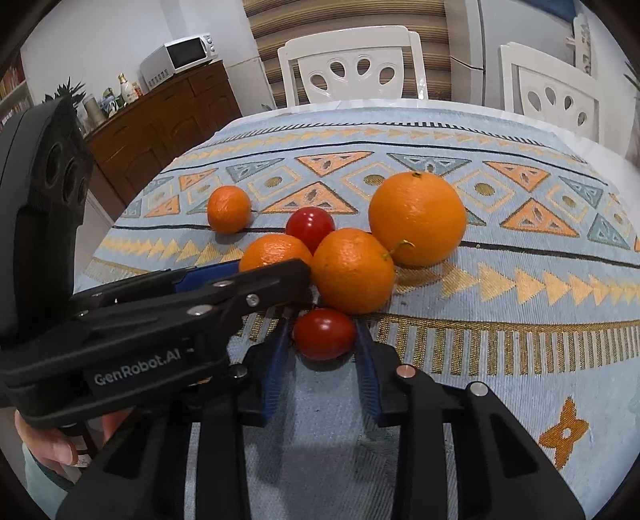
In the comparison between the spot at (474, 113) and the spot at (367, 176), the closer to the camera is the spot at (367, 176).
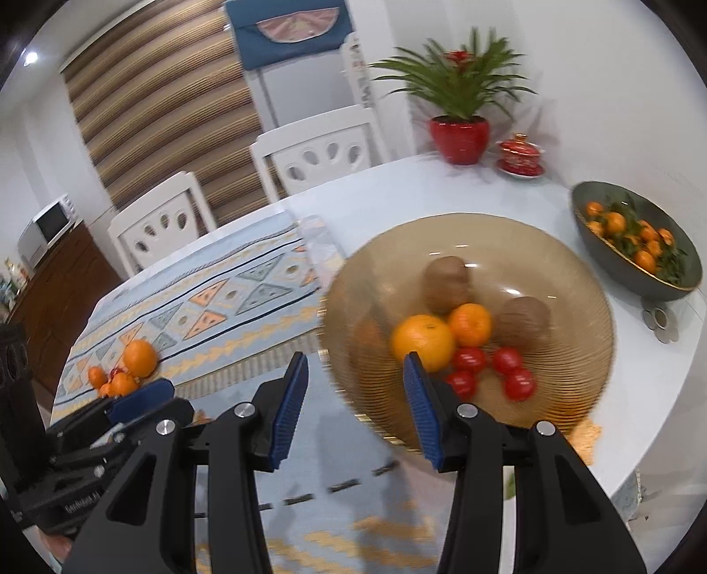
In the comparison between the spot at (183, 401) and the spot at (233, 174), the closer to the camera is the spot at (183, 401).
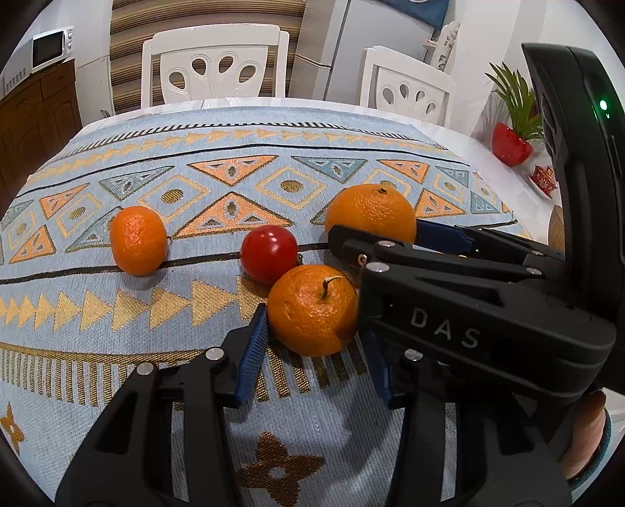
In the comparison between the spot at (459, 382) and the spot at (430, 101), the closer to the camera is the spot at (459, 382).
